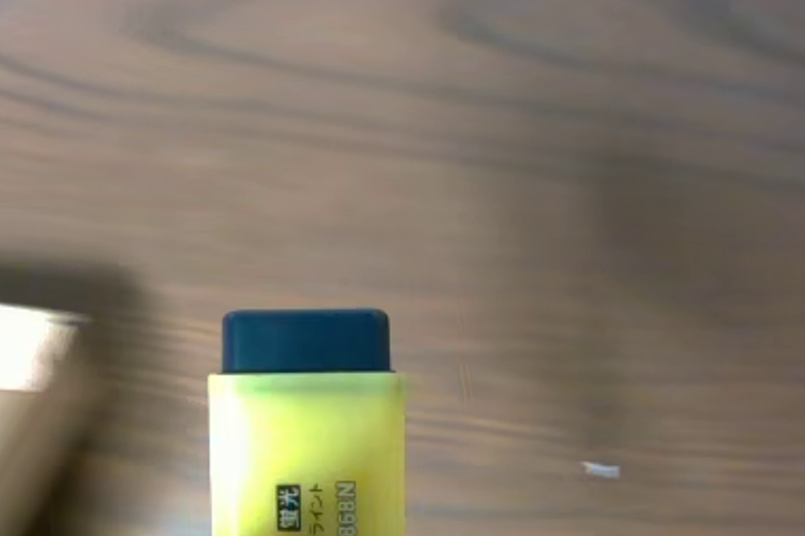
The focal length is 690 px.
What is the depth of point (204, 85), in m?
0.31
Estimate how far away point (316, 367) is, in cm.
8.2
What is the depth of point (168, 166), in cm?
30.9
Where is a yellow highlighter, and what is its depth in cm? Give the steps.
Position in the image: (306, 392)
Edges: (211, 533), (402, 531)
Apparent size = sqrt((402 - 211)**2 + (533 - 531)**2) = 191 px
Physical size ~ 2.3 cm
Distance from the camera = focal length * physical size / apparent size = 690 * 2.3 / 191 = 8.3 cm
